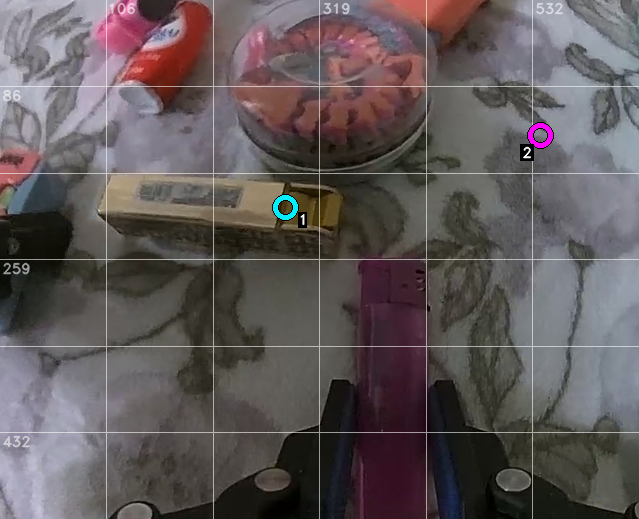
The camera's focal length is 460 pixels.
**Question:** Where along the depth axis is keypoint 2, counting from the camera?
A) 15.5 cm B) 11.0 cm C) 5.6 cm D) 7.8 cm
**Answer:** A

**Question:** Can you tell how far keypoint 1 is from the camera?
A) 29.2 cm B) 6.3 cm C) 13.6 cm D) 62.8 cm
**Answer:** C

